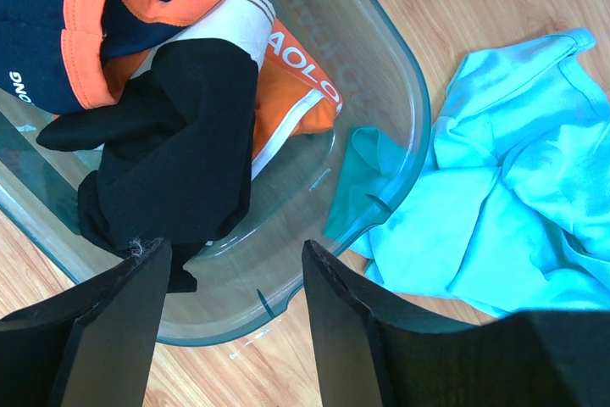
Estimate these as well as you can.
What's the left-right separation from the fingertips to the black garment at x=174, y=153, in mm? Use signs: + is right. -34
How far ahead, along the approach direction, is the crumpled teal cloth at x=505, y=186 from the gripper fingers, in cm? 12.4
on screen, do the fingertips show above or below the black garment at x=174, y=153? below
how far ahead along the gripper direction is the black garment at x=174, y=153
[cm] 6.2
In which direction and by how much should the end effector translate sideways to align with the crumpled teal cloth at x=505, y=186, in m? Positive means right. 0.218
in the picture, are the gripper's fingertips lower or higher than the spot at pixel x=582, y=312 higher
